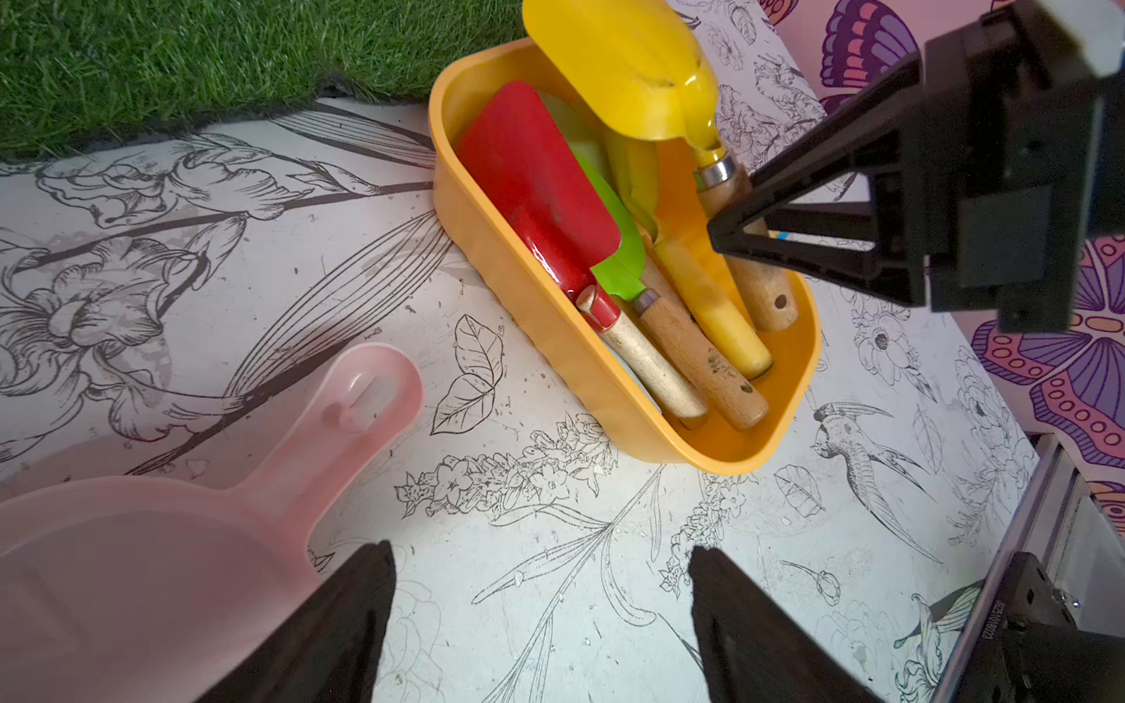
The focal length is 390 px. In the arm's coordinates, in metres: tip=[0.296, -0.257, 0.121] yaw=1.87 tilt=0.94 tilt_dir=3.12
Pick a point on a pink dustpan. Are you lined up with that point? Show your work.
Pink dustpan: pixel (154, 574)
Where the gripper would land if lowered straight down: (454, 547)
Offset right in the image ≈ -0.106 m
Offset up in the image ≈ -0.005 m
Image right, in the arm's axes = (cos(yaw), sin(yaw)) = (cos(1.87), sin(1.87)) = (-0.295, 0.956)
Image up, in the arm's axes = (-sin(yaw), cos(yaw)) = (-0.956, -0.295)
Move = offset right × image right + offset up × image up = -0.106 × (-0.295, 0.956) + (-0.005) × (-0.956, -0.295) = (0.036, -0.100) m
Goal = tip + move = (0.296, -0.257) + (0.036, -0.100) = (0.332, -0.357) m
Length of the move = √(0.036² + (-0.100)²) = 0.106 m
Lined up (within 0.02 m)? 0.106 ≥ 0.02, so no
